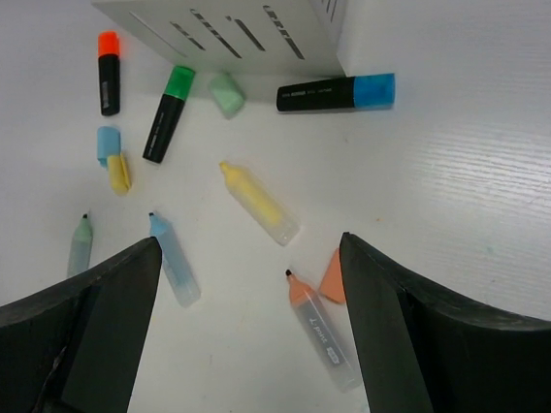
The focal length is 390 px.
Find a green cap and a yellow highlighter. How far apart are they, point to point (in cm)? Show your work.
Green cap: at (181, 76), depth ≈ 40.5 cm
Yellow highlighter: at (278, 223), depth ≈ 33.8 cm
Difference across the image ≈ 18.1 cm
Depth difference = 40.5 - 33.8 = 6.7 cm
Total distance = √(difference across the image² + depth difference²) = √(18.1² + 6.7²) = 19.3 cm
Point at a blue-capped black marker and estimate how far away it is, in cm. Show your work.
Pixel: (363, 92)
Opposite edges: (276, 94), (393, 91)
Apparent span = √((393 - 276)² + (94 - 91)²) = 117 px
Actual span ≈ 10.4 cm
Depth = focal length × actual span / apparent span = 390 × 10.4 / 117 = 34.7 cm
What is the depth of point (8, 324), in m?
0.066
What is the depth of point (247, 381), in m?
0.334
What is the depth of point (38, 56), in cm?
54.1
